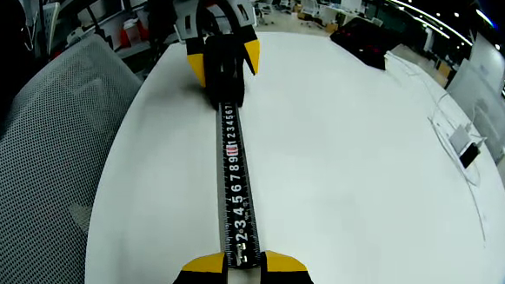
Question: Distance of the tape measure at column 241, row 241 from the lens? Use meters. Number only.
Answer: 0.120

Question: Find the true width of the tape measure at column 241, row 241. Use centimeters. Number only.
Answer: 2.5

